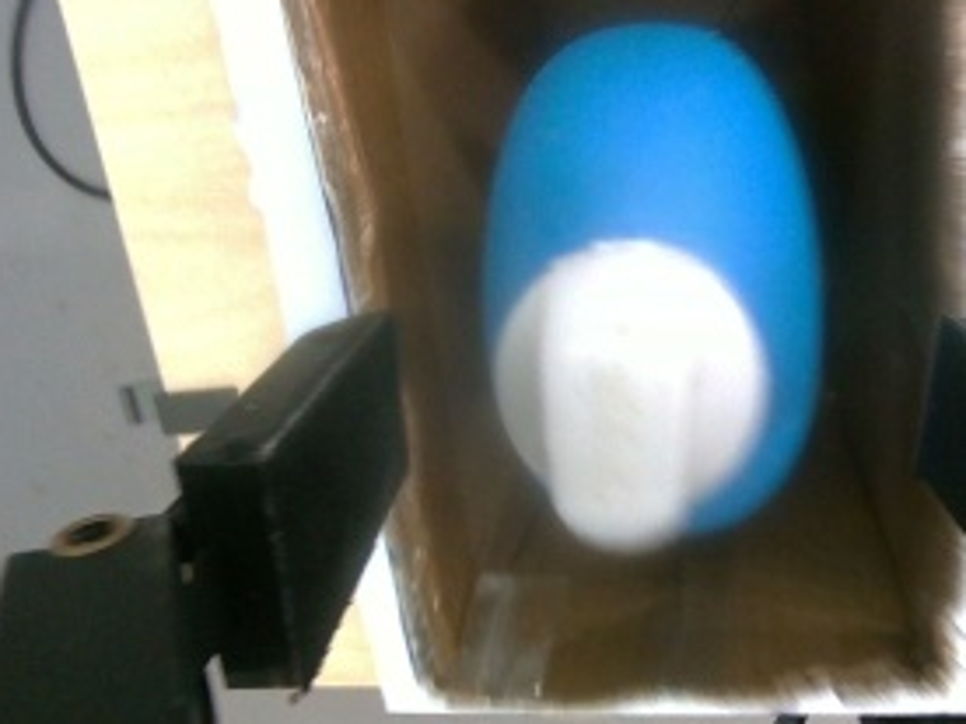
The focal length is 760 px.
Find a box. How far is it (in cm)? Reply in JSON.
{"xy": [435, 1], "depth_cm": 16.5}
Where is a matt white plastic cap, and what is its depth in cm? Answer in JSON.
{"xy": [631, 365], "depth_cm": 9.6}
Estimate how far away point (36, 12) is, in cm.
101.4
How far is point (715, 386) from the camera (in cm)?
9.7
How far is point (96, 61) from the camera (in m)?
0.323
